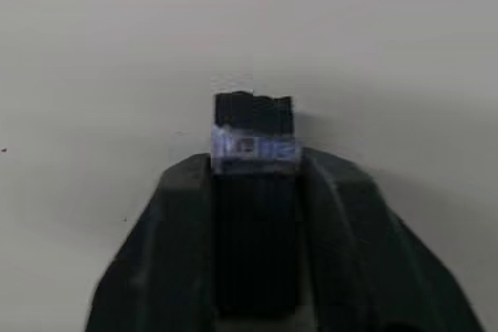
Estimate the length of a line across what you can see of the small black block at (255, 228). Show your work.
Actual span ≈ 3.9 cm
Edge pixels: (255, 96), (255, 316)
Span in the image = 316 - 96 = 220 px
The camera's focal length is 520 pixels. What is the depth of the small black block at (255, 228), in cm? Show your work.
Distance from the camera = focal length · actual span / span in the image = 520 · 3.9 / 220 = 9.2 cm
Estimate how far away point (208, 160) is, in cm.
9.5
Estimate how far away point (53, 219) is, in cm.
9.8
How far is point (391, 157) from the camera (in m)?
0.107
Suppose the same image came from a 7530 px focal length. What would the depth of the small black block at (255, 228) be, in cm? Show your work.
Distance from the camera = focal length · actual span / span in the image = 7530 · 3.9 / 220 = 133.5 cm
